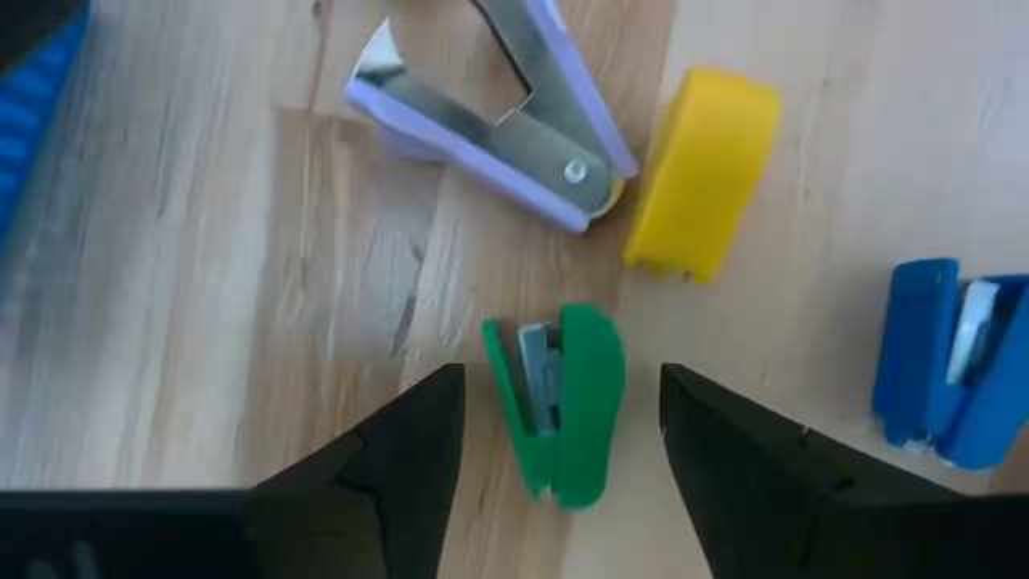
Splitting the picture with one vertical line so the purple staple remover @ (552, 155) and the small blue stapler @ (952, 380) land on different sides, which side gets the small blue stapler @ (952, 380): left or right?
Right.
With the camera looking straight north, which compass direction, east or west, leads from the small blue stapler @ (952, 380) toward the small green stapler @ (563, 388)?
West.
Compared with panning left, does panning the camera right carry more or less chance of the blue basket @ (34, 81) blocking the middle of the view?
Less.
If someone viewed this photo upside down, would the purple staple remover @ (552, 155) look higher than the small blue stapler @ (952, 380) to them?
No.
